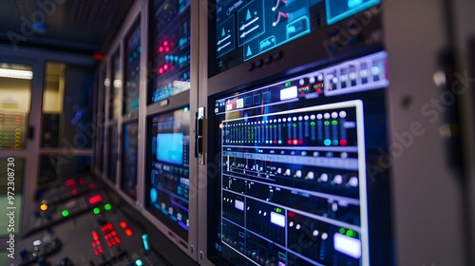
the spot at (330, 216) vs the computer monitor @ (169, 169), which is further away the computer monitor @ (169, 169)
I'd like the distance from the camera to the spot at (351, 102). roughly 18.9 inches
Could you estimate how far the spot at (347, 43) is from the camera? roughly 18.2 inches
